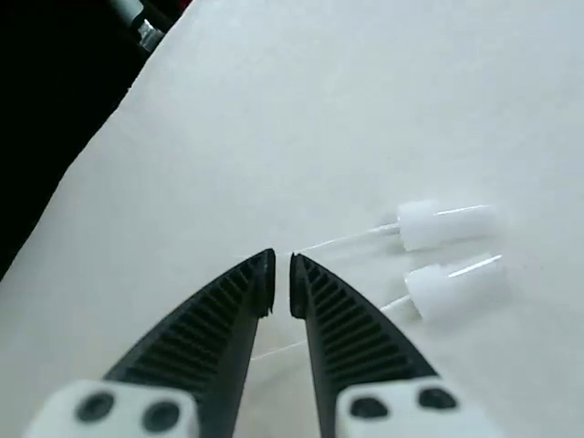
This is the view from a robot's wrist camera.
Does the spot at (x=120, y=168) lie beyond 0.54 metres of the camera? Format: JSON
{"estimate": false}

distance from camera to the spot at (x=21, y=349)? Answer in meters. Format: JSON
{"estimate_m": 0.328}

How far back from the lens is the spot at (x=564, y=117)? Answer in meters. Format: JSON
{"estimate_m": 0.206}

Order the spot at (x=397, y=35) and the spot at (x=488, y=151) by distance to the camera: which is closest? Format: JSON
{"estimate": "spot at (x=488, y=151)"}

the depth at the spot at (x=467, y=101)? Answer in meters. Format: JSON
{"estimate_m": 0.229}

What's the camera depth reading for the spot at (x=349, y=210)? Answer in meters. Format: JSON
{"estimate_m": 0.242}

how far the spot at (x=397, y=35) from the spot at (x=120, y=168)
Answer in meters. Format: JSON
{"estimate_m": 0.234}

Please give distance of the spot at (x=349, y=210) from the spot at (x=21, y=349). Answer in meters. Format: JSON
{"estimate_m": 0.288}

